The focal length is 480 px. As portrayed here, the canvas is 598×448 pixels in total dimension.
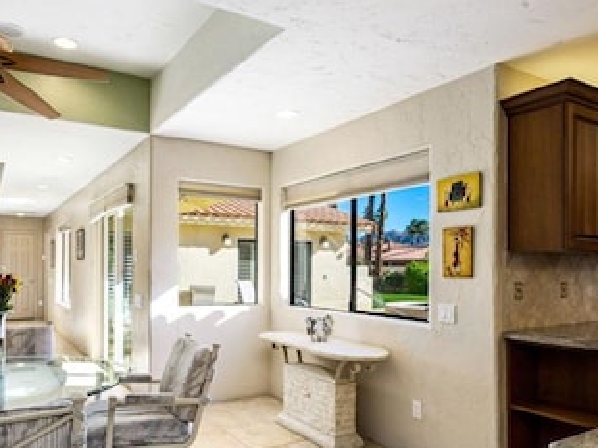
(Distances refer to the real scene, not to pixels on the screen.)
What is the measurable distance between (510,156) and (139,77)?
3.07m

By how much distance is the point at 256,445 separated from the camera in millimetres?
3433

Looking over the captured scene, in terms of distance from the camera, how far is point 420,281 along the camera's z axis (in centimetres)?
365

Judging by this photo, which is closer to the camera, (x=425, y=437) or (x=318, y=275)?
(x=425, y=437)

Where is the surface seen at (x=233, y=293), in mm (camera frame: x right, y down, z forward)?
(-691, 726, 4851)

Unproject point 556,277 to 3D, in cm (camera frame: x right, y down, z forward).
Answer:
(167, 37, 331)

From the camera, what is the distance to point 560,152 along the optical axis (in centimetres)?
283

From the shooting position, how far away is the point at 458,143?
3.22 m

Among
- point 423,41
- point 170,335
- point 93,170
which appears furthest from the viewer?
point 93,170

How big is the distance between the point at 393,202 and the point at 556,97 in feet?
4.64

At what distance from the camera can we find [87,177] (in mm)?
6294

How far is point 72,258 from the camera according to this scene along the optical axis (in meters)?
8.17

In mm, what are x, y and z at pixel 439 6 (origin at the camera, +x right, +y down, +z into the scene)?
(636, -996, 2424)

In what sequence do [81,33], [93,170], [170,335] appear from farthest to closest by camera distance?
[93,170], [170,335], [81,33]

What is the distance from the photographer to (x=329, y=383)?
3.51 metres

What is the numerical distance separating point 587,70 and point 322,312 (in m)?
2.58

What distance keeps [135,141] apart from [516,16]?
326 centimetres

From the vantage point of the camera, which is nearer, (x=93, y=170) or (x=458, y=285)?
(x=458, y=285)

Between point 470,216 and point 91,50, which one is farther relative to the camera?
point 91,50

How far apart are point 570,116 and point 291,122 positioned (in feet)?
6.56

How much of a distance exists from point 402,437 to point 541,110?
90.3 inches

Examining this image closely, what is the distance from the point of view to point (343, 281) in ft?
14.3

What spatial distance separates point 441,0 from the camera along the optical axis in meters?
2.38
